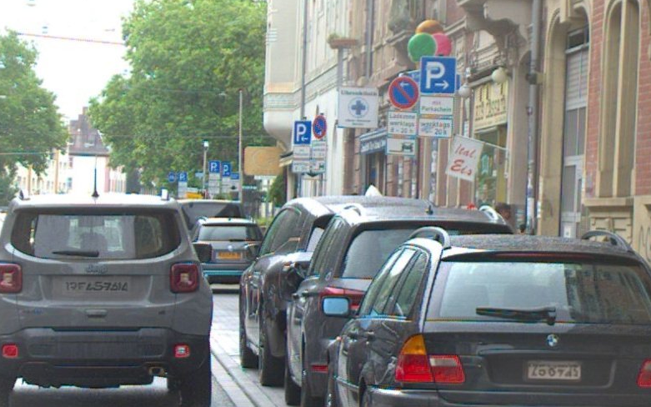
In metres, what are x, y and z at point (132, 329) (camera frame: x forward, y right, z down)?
(20.90, -1.41, 0.92)

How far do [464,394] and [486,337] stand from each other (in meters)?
0.31

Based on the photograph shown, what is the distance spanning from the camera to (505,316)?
1446 centimetres

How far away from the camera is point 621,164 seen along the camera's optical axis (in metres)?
32.1

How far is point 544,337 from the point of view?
46.9ft

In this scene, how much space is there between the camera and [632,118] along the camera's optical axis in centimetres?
3179

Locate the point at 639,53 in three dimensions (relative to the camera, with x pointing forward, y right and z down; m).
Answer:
(31.73, 3.45, -1.64)

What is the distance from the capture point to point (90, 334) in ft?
68.4

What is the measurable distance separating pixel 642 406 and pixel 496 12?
2544 centimetres

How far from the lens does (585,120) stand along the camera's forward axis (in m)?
35.8

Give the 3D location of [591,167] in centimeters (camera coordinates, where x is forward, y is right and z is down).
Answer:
(3575, 330, -45)

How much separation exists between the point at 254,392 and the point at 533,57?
15665 millimetres

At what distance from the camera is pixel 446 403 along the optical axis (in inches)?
563

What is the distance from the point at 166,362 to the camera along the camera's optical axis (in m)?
21.0

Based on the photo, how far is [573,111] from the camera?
3579cm
